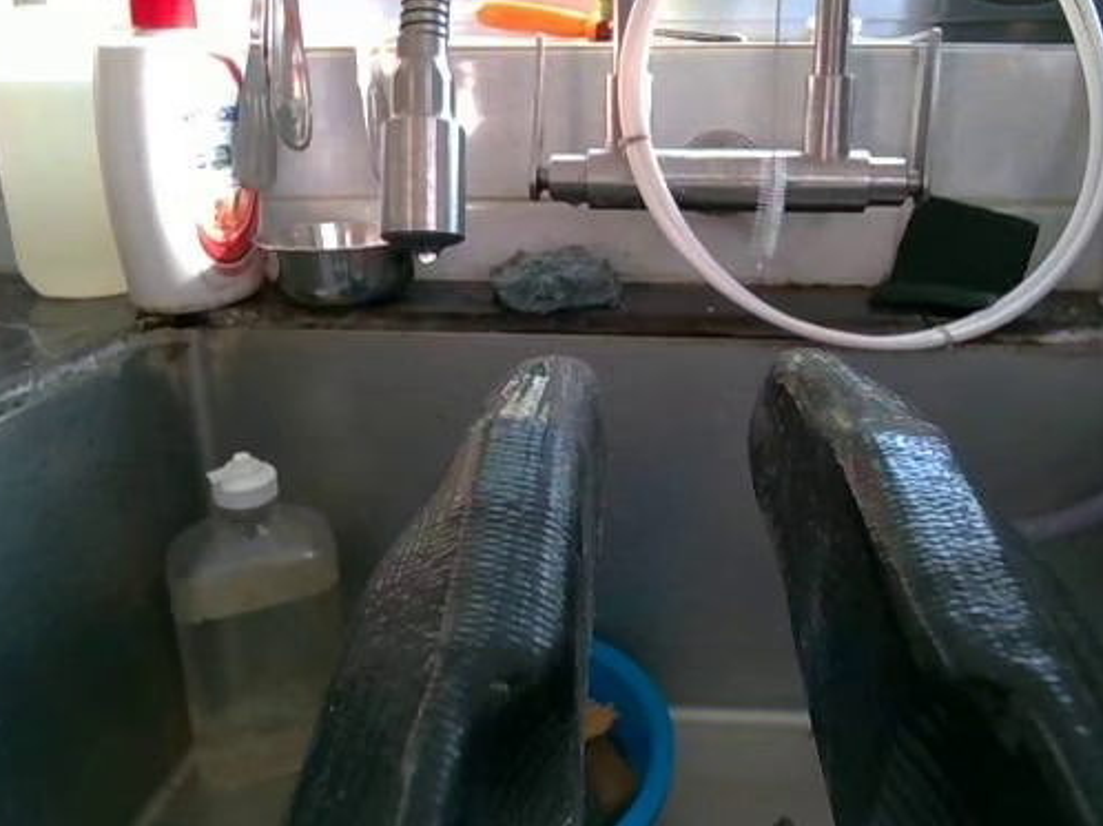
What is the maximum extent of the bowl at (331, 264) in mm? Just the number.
71

